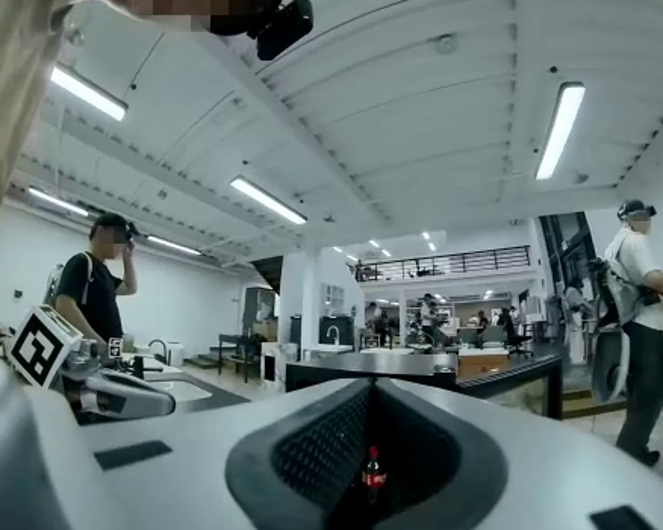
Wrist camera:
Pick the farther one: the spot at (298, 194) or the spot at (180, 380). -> the spot at (298, 194)
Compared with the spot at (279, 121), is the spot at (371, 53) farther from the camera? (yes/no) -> no
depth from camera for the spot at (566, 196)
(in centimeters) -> approx. 219cm
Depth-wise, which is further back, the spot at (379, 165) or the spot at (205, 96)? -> the spot at (379, 165)
